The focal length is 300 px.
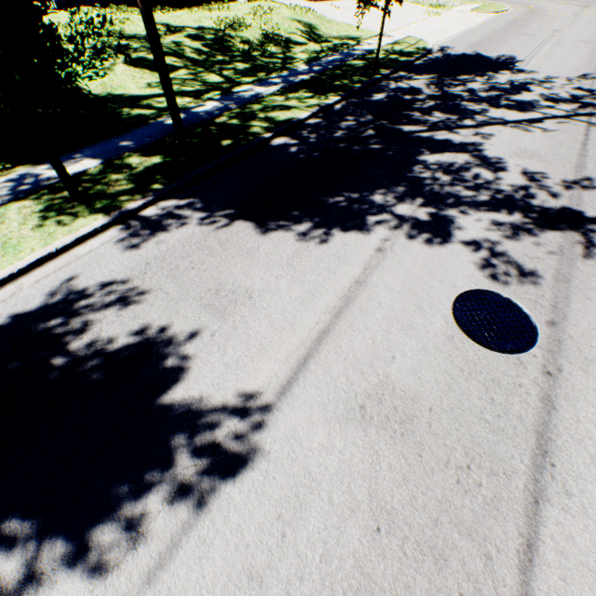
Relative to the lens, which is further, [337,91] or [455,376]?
[337,91]

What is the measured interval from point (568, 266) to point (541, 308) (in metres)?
1.27

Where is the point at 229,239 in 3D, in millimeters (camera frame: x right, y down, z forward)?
(-1241, -1055, 5402)

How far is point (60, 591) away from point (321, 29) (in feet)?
73.0

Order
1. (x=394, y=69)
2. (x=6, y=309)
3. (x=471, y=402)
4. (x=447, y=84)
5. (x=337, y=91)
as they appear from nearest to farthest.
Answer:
1. (x=471, y=402)
2. (x=6, y=309)
3. (x=337, y=91)
4. (x=447, y=84)
5. (x=394, y=69)

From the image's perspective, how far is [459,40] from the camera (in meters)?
15.8

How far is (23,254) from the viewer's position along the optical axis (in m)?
4.95

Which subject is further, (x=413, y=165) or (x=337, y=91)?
(x=337, y=91)

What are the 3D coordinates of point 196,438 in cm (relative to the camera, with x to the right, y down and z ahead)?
(-112, 154, 327)

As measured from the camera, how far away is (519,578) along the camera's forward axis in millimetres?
2578

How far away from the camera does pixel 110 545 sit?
269cm

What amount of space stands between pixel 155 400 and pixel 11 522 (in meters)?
1.52

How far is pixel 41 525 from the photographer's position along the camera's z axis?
278 centimetres

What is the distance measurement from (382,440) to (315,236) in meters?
3.54

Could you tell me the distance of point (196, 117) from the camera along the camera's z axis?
8.71 metres

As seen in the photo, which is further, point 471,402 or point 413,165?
point 413,165

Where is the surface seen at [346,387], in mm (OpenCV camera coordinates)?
(598, 1099, 3645)

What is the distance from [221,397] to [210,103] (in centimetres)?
958

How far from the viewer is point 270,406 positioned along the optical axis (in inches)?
138

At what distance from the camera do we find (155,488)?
2.97 m

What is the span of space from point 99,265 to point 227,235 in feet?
7.14

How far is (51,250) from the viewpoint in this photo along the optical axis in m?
5.02

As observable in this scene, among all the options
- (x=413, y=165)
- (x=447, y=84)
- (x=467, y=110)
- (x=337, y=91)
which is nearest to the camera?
(x=413, y=165)
